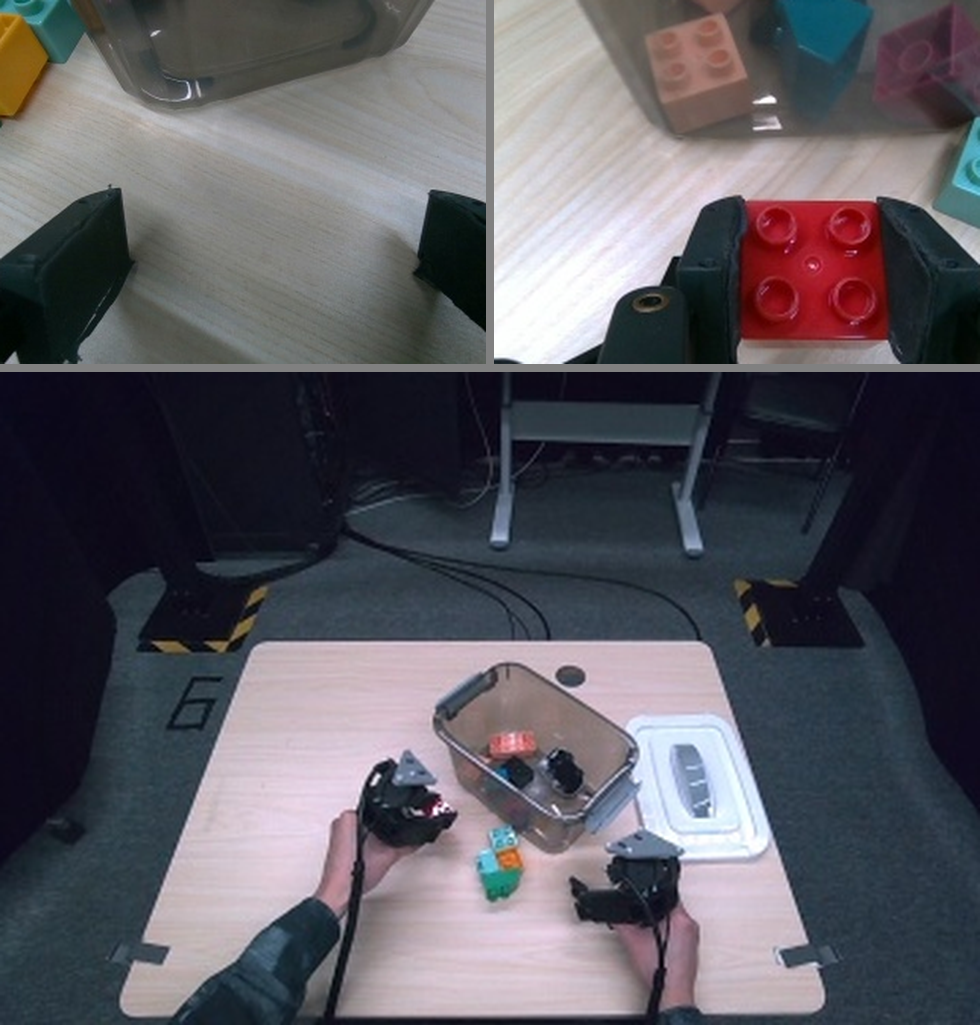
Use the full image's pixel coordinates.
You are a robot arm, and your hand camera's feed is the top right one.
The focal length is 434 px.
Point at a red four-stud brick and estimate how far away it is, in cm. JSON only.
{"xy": [809, 273], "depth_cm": 9.4}
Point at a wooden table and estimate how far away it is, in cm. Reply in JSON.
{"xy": [501, 173], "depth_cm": 16.6}
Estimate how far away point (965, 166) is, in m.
0.15
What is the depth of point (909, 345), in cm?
8.0
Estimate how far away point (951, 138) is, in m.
0.17
